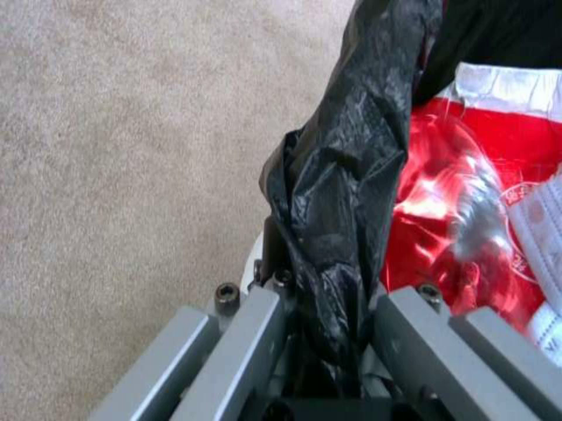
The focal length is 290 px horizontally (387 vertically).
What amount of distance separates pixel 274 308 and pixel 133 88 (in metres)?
0.48

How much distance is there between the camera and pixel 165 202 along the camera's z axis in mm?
435

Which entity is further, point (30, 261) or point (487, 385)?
point (30, 261)

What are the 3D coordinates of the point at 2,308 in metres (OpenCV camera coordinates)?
(-0.320, 0.085, 0.325)

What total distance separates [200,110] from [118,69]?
0.14 metres

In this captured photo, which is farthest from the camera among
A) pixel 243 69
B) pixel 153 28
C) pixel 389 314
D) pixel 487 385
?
pixel 243 69

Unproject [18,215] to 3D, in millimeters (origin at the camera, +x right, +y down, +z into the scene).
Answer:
(-330, 6, 355)

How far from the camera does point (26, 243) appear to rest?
35.0 centimetres

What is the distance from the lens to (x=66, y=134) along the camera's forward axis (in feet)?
1.33

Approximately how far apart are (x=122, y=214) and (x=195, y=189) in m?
0.11

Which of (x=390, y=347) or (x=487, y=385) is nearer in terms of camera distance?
(x=487, y=385)

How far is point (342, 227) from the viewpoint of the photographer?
9.2 centimetres

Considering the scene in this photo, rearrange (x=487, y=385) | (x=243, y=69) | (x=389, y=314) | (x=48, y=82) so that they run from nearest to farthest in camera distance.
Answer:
(x=487, y=385) → (x=389, y=314) → (x=48, y=82) → (x=243, y=69)

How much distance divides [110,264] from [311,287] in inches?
14.93

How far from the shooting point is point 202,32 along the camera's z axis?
0.56 metres

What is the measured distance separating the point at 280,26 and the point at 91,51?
0.38 metres

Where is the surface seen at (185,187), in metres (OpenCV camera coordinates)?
(-0.151, -0.027, 0.454)

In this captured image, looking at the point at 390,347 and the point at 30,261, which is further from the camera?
the point at 30,261

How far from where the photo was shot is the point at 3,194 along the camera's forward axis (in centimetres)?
35.5

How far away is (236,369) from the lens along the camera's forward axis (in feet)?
0.21

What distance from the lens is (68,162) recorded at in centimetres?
39.4

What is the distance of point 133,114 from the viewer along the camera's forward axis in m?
0.45

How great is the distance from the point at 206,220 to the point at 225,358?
39.8 centimetres
